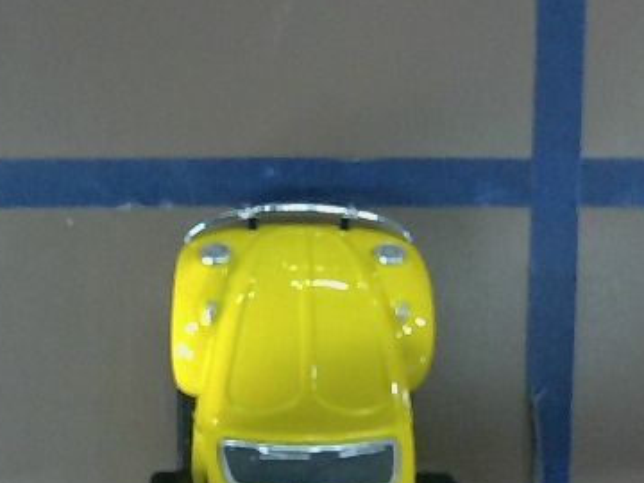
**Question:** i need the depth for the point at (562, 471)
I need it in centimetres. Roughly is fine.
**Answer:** 18 cm

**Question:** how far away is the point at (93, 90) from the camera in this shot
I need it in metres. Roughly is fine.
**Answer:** 0.16 m

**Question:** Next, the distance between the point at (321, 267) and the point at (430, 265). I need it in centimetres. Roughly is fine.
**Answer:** 4 cm

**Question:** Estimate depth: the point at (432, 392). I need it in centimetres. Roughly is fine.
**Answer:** 18 cm

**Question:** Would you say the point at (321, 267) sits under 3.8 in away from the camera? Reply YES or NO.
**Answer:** NO

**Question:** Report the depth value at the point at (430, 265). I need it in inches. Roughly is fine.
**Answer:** 7 in

